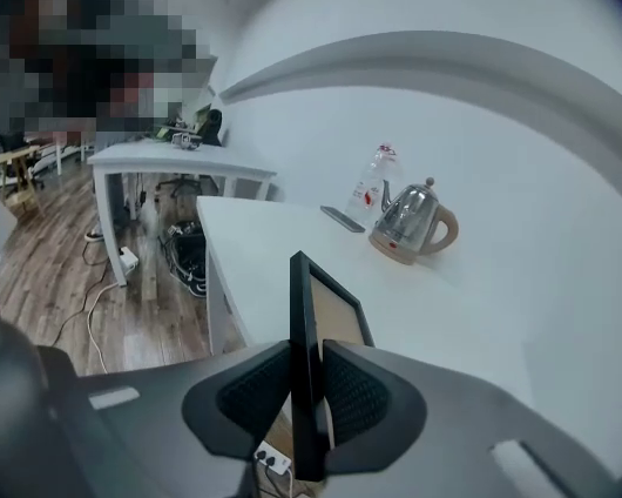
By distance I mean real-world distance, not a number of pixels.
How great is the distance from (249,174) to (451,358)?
3.974 feet

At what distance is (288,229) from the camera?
37.1 centimetres

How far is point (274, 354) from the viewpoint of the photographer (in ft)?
0.293

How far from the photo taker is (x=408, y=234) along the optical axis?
435 mm

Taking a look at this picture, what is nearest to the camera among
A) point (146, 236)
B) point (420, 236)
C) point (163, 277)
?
point (420, 236)

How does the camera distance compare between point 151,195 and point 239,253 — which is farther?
point 151,195

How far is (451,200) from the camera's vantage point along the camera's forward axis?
18.55 inches

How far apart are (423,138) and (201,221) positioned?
720 millimetres

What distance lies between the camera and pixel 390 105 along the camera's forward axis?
22.92 inches

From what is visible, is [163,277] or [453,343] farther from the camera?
[163,277]

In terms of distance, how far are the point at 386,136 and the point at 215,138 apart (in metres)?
2.876

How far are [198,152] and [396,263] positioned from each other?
51.11 inches

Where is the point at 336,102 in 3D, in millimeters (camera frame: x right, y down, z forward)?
(134, -779, 794)

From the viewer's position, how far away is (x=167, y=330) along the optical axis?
0.737 m

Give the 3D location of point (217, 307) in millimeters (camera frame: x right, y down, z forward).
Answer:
(-331, 204, 566)

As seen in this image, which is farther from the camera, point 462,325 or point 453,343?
point 462,325

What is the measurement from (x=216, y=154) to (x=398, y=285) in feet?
4.405

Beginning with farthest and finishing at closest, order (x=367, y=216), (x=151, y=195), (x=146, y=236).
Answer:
(x=151, y=195), (x=146, y=236), (x=367, y=216)

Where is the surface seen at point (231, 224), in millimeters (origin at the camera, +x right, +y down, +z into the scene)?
(-145, -45, 309)

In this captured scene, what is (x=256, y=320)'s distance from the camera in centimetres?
17.0

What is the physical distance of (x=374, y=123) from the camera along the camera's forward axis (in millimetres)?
647

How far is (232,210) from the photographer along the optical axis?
0.360 meters

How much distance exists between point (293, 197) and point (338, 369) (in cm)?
110.8
